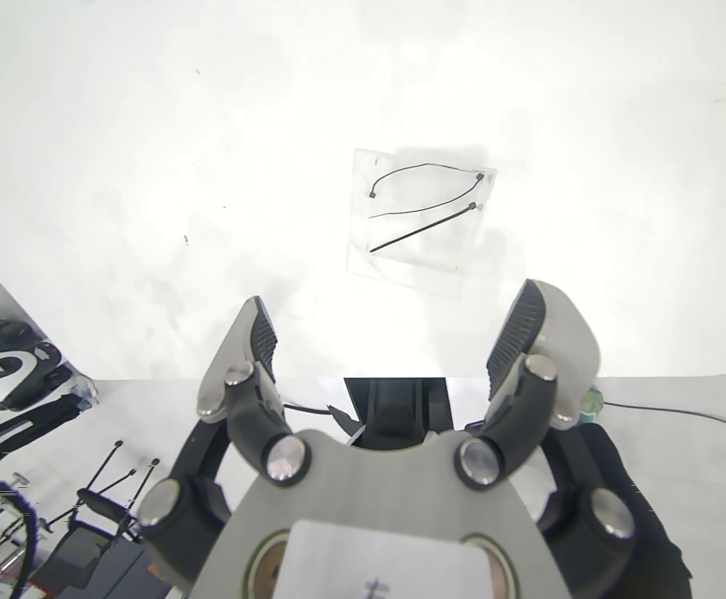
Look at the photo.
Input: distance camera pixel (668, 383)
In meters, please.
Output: ~0.873 m
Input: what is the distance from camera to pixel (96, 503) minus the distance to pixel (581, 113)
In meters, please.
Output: ~1.968 m
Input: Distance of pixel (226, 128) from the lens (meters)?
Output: ~0.225 m
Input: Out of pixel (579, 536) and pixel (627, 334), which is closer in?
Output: pixel (579, 536)
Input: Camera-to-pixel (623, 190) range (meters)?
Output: ~0.171 m
